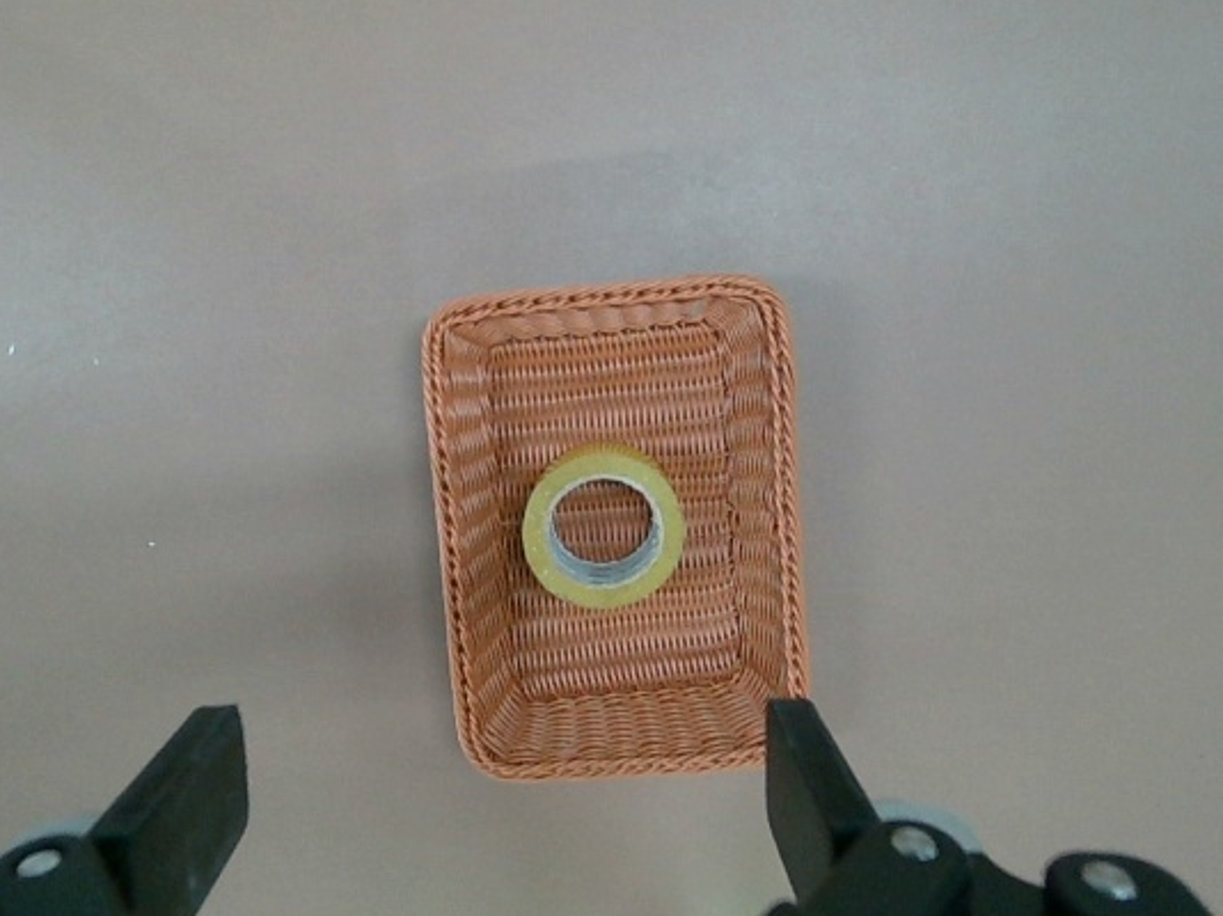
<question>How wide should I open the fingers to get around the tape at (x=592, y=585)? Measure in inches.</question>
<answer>4.4 inches.</answer>
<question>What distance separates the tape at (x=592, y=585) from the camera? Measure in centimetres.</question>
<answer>61.9 centimetres.</answer>
